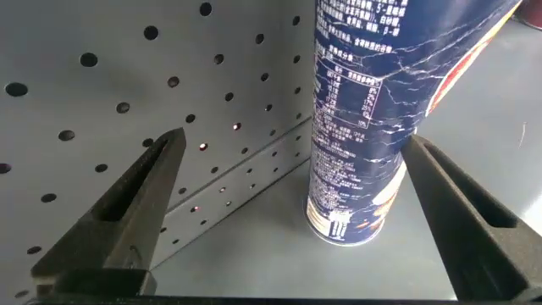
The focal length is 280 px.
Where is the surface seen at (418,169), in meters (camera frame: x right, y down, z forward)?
(0.059, 0.005, 0.110)

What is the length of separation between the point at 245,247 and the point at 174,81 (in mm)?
142

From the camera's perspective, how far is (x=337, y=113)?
109 millimetres

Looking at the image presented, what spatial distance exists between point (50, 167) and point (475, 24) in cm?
15.6

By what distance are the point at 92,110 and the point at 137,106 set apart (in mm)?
17

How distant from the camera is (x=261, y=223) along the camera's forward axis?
0.226 metres

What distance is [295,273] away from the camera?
0.677ft

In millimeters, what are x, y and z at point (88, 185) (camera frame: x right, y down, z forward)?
(-86, 13, 129)

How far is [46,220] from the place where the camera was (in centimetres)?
12.7

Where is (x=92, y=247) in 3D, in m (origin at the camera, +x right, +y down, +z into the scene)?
(-0.044, 0.023, 0.068)

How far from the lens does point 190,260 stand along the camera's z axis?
21.1 cm

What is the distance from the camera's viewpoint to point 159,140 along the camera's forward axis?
110 mm

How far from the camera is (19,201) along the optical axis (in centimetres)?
11.3

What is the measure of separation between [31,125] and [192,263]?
0.147 metres

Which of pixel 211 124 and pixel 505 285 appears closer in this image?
pixel 505 285

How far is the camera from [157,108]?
0.415 feet

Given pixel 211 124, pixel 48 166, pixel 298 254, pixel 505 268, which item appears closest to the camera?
pixel 505 268

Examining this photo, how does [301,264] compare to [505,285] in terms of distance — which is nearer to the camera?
[505,285]

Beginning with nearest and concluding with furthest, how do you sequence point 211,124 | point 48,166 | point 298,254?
point 48,166
point 211,124
point 298,254

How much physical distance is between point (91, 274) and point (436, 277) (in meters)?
0.222

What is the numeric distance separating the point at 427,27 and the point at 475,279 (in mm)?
72

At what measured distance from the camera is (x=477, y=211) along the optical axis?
0.084 m

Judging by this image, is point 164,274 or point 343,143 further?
point 164,274
